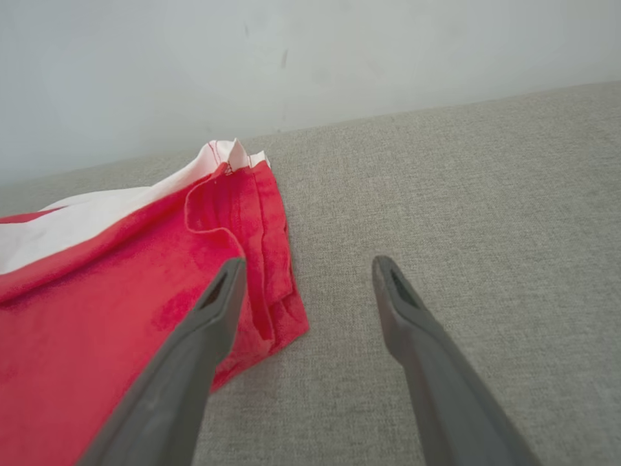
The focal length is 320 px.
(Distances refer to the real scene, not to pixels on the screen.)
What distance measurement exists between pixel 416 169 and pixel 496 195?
0.154ft

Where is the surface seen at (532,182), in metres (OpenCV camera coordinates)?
(0.124, -0.028, 0.172)

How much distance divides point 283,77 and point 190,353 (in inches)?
13.39

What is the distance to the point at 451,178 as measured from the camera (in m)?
0.183

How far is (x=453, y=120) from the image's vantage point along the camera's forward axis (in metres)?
0.227

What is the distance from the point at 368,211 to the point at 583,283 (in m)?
0.103

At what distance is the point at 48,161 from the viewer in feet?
1.461

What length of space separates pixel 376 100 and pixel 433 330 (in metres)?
0.344

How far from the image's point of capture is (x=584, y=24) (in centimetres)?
29.0

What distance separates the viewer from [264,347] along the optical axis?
0.131 meters

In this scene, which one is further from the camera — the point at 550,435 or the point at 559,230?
the point at 559,230

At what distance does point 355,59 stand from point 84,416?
0.354 m

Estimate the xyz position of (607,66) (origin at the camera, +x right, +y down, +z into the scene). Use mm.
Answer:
(322, -181, 319)

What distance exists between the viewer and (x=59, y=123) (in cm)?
39.7

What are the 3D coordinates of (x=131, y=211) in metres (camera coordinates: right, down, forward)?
(-0.096, -0.011, 0.170)

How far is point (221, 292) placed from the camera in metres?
0.090

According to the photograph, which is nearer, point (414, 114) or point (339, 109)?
point (414, 114)

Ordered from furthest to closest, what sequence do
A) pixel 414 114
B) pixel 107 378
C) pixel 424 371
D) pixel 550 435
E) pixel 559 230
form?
pixel 414 114, pixel 559 230, pixel 107 378, pixel 550 435, pixel 424 371

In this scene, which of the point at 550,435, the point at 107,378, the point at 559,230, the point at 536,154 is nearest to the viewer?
the point at 550,435

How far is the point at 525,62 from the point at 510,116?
168 millimetres

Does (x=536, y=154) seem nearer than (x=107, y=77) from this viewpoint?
Yes

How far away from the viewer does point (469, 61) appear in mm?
326

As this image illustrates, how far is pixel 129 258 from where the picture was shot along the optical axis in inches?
6.48
